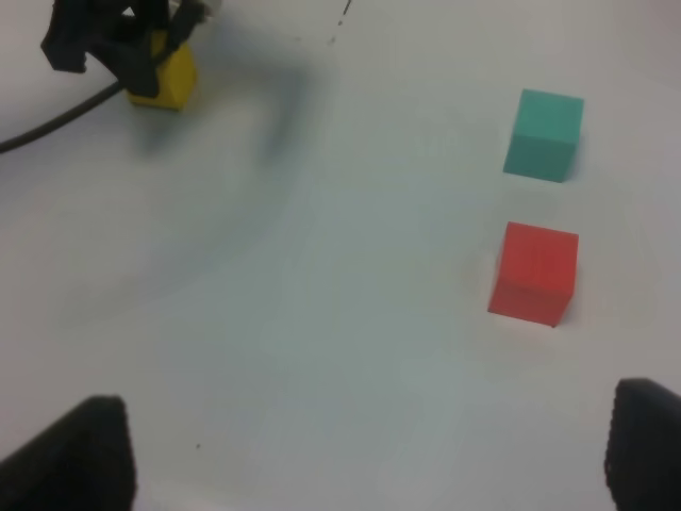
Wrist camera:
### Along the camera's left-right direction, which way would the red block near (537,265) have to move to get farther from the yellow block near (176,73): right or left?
Right

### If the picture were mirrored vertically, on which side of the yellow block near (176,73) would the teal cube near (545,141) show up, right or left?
Right

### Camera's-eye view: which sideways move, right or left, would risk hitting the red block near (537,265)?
Right

